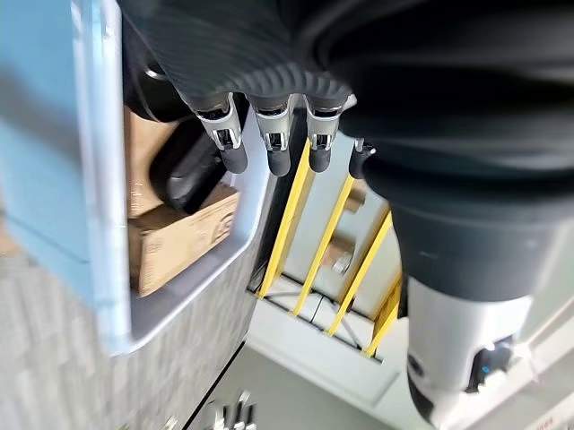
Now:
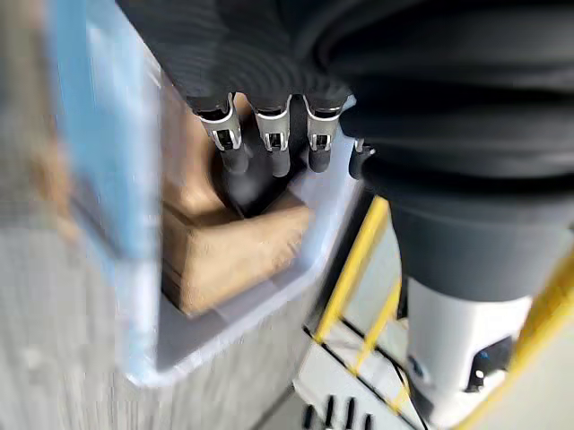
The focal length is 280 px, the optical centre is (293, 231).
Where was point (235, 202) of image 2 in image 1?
[172, 196]
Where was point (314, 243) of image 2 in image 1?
[247, 216]
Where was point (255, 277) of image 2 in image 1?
[199, 255]
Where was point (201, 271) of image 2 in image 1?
[152, 260]
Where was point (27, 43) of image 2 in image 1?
out of view
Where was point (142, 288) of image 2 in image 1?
[109, 286]
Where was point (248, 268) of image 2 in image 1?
[193, 249]
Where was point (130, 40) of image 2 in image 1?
[77, 99]
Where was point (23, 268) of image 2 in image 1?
out of view
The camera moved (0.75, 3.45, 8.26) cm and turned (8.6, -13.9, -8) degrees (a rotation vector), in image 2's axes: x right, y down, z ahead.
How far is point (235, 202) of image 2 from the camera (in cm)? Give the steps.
Same point in image 1: (172, 196)
Lens distortion: small
Without the rotation = (172, 196) rotated by (-8.6, 13.9, 8) degrees = (250, 229)
Parallax in y = 229 − 202 = 27 px
Pixels from centre = 229 − 231 = -2 px
Depth = (focal length × move down − pixels from centre × move ahead) / parallax = (280 × 3.45 − (-2) × 8.26) / 27 = (966 − (-16.52)) / 27 = 982.52 / 27 = 36.4 cm
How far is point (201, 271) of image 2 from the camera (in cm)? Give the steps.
Same point in image 1: (152, 260)
Lens distortion: small
Without the rotation = (152, 260) rotated by (-8.6, 13.9, 8) degrees = (222, 285)
Parallax in x = 222 − 201 = 21 px
Pixels from centre = 222 − 293 = -71 px
Depth = (focal length × move right − pixels from centre × move ahead) / parallax = (280 × 0.75 − (-71) × 8.26) / 21 = (210 − (-586.46)) / 21 = 796.46 / 21 = 37.9 cm
